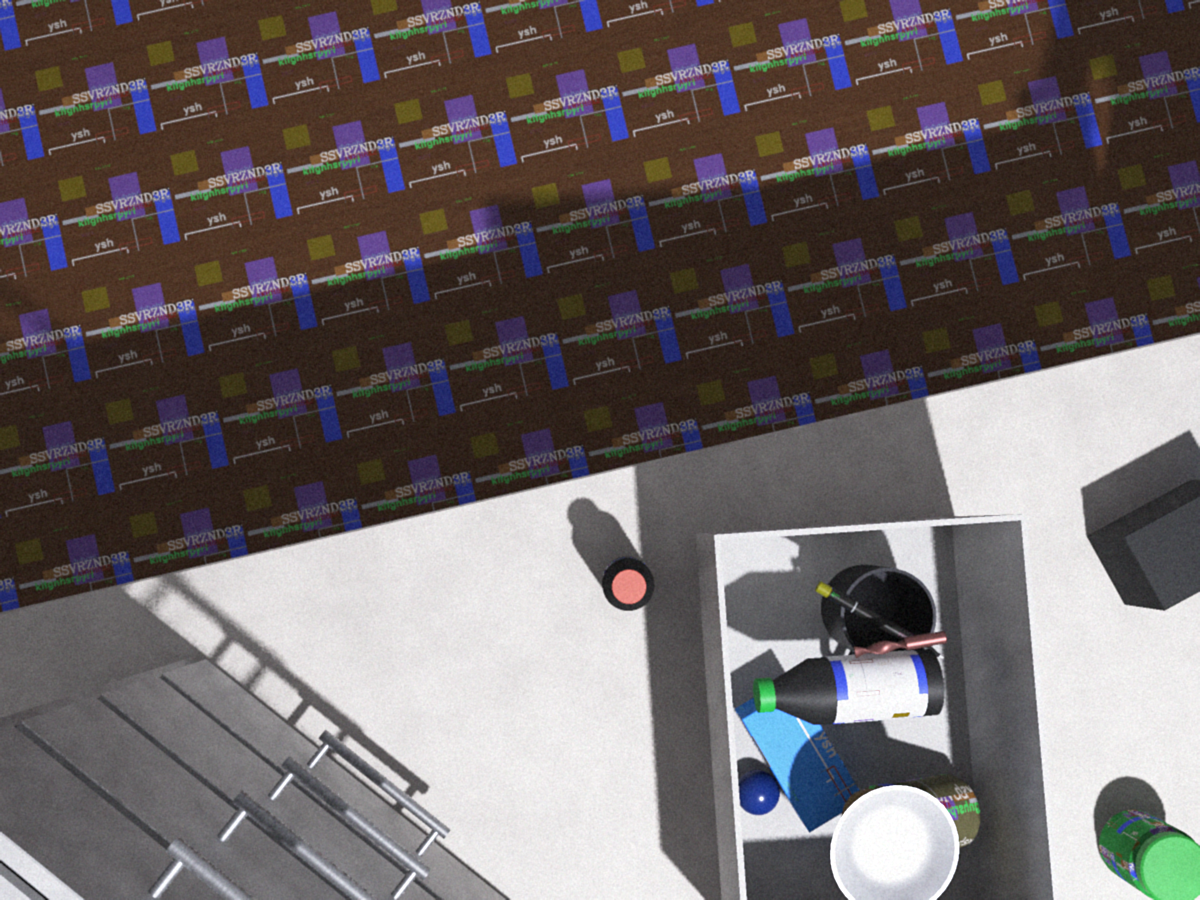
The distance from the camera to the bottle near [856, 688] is 3.7 ft.
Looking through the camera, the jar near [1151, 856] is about 3.9 ft away.
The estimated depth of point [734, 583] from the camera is 4.3 ft.
